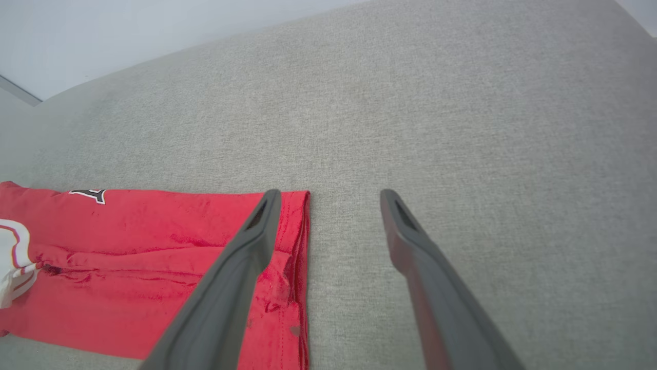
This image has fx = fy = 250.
Operator: How much distance separates the camera from point [355, 341], in millimeters?
Robot: About 165 mm
Operator: Estimate the extra distance from the camera to point [138, 20] compared with point [317, 232]. In millimeters, please.
Robot: About 359 mm
Operator: From this vantage point, how far off is point [161, 215], in millimeters?
Robot: About 228 mm
Operator: Is point [127, 261] or point [177, 56] the nearer one?
Robot: Point [127, 261]
Operator: How far is point [53, 269] from me, looking through this camera, in millimeters?
Robot: About 243 mm
Operator: Work out how far point [127, 261] is from point [317, 232]. In millimeters, please.
Robot: About 174 mm
Operator: how far between point [138, 20] and point [161, 215]
In millimeters, please.
Robot: About 595 mm
